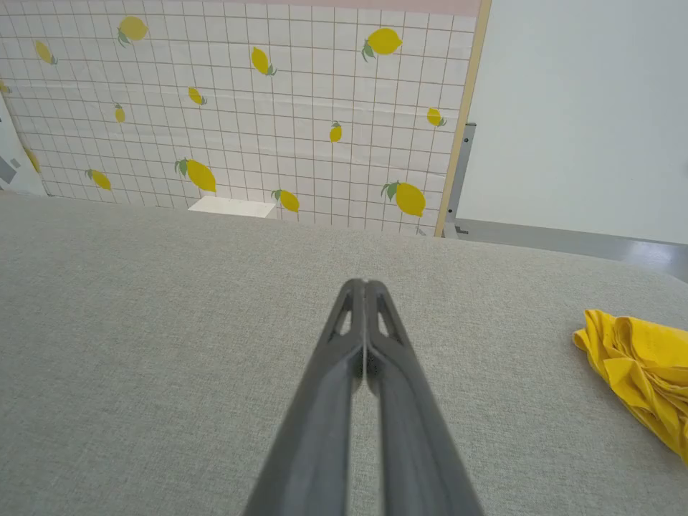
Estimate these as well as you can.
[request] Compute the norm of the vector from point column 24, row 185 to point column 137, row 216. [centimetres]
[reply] The distance is about 103.8 cm.
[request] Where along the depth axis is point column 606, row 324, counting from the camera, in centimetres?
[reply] It's about 29.2 cm away.
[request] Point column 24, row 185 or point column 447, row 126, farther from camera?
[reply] I'd go with point column 24, row 185.
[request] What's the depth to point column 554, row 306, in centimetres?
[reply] Estimated at 34.5 cm.
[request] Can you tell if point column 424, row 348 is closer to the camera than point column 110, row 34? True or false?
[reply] true
